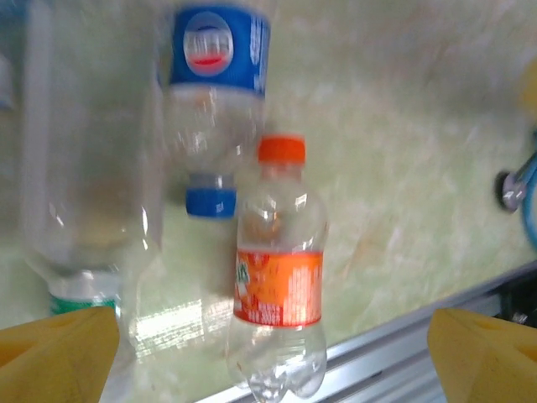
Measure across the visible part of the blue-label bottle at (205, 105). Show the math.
Actual size ≈ 5.3 cm
Edge pixels: (168, 102), (263, 111)
Size in pixels = √((263 - 168)² + (111 - 102)²) = 95 px
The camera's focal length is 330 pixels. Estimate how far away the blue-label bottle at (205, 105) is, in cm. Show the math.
Distance from the camera = focal length · actual size / size in pixels = 330 · 5.3 / 95 = 18.4 cm
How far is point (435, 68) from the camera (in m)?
0.320
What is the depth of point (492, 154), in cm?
35.9
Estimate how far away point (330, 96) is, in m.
0.266
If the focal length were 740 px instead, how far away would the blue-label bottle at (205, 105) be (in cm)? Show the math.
Distance from the camera = focal length · actual size / size in pixels = 740 · 5.3 / 95 = 41.3 cm
